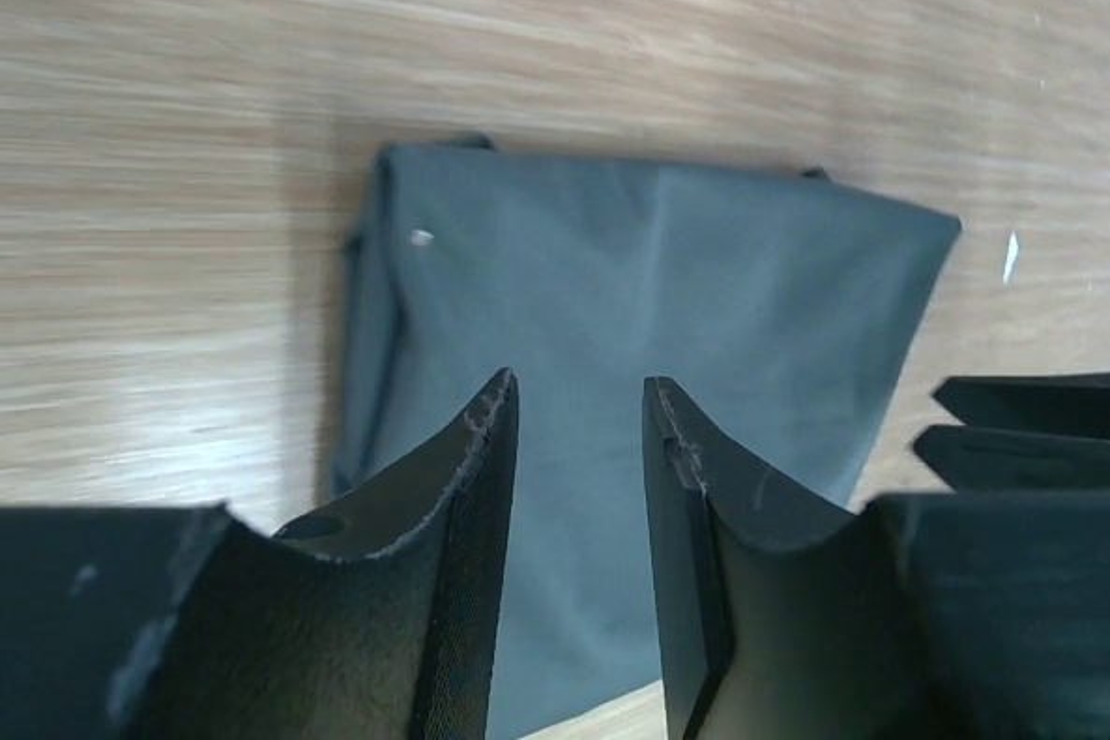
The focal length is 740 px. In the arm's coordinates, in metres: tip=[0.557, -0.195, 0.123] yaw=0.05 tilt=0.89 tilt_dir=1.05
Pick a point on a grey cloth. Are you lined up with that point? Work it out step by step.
Grey cloth: pixel (775, 291)
Spot straight below the gripper: (409, 311)
Gap right in the image ≈ 0.158 m
Gap up in the image ≈ -0.007 m (as if seen from straight overhead; perspective puts the point's pixel above the landing spot)
Image right, in the arm's axes = (cos(yaw), sin(yaw)) = (cos(0.05), sin(0.05)) = (0.999, 0.050)
Image up, in the arm's axes = (-sin(yaw), cos(yaw)) = (-0.050, 0.999)
Move = gap right * image right + gap up * image up = 0.158 * (0.999, 0.050) + (-0.007) * (-0.050, 0.999) = (0.158, 0.001) m
Target = tip + move = (0.557, -0.195) + (0.158, 0.001) = (0.715, -0.194) m
Distance to move = sqrt(0.158^2 + 0.001^2) = 0.158 m
Lined up (within 0.02 m)? 0.158 >= 0.02, so no
